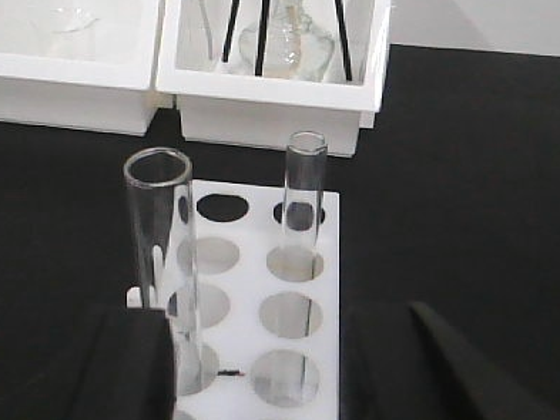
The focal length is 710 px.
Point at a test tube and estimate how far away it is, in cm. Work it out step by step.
Location: (158, 171)
Opposite edges: (136, 272), (196, 269)
Apparent span = sqrt((196 - 136)^2 + (272 - 269)^2) = 60 px
Physical span: about 1.7 cm
Distance = focal length * physical span / apparent span = 710 * 1.7 / 60 = 20.1 cm
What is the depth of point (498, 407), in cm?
8.0
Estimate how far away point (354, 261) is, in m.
0.423
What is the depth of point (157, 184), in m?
0.186
